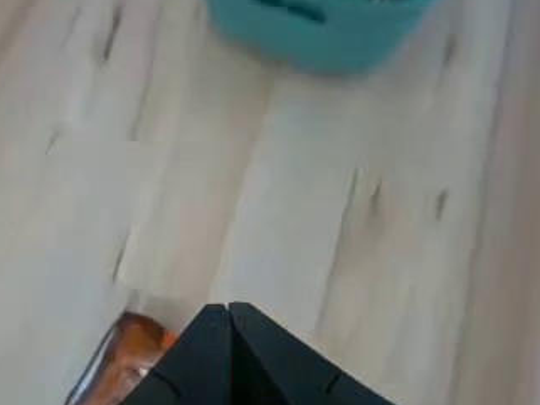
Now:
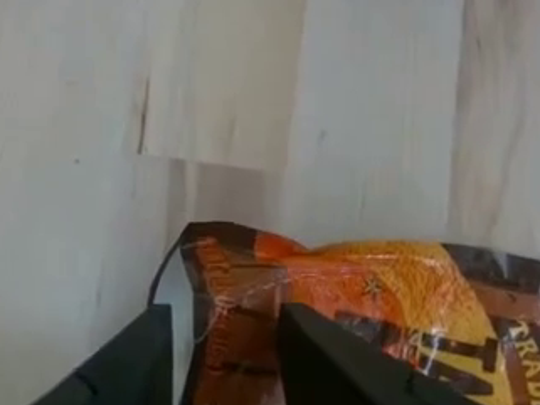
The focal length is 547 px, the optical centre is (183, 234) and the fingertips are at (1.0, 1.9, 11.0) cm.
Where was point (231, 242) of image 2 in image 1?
[149, 333]
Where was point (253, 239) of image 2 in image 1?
[162, 336]
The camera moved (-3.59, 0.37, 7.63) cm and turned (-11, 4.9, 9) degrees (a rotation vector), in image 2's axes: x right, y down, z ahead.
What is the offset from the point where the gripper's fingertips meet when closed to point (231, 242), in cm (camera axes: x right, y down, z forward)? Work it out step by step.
Match in image 1: (149, 333)
Lens distortion: small
Corrected for the turn = (149, 333) rotated by (11, -4.9, -9) degrees = (110, 235)
Disparity in x = 110 - 231 = -121 px
Pixels from centre = 110 - 183 = -73 px
Depth = (focal length × move right - pixels from centre × move ahead) / disparity = (547 × (-3.59) - (-73) × 7.63) / (-121) = (-1963.73 - (-556.99)) / (-121) = -1406.74 / (-121) = 11.6 cm
Right of the camera = (x - centre x) × depth / focal length = (231 - 183) × 11.6 / 547 = 1.0 cm
Down from the camera = (y - centre y) × depth / focal length = (242 - 234) × 11.6 / 547 = 0.2 cm
Offset = (right, down, depth) - fingertips = (1.0, 0.2, 11.6) - (1.0, 1.9, 11.0) = (0.0, -1.7, 0.6) cm
Between the fingers? maybe
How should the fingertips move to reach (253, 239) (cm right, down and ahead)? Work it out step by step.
Match in image 1: (162, 336)
Lens distortion: small
Corrected for the turn = (162, 336) rotated by (11, -4.9, -9) degrees = (124, 236)
Disparity in x = 124 - 253 = -129 px
Pixels from centre = 124 - 183 = -59 px
Depth = (focal length × move right - pixels from centre × move ahead) / disparity = (547 × (-3.59) - (-59) × 7.63) / (-129) = (-1963.73 - (-450.17)) / (-129) = -1513.56 / (-129) = 11.7 cm
Right of the camera = (x - centre x) × depth / focal length = (253 - 183) × 11.7 / 547 = 1.5 cm
Down from the camera = (y - centre y) × depth / focal length = (239 - 234) × 11.7 / 547 = 0.1 cm
Offset = (right, down, depth) - fingertips = (1.5, 0.1, 11.7) - (1.0, 1.9, 11.0) = (0.5, -1.8, 0.7) cm
Between the fingers? maybe
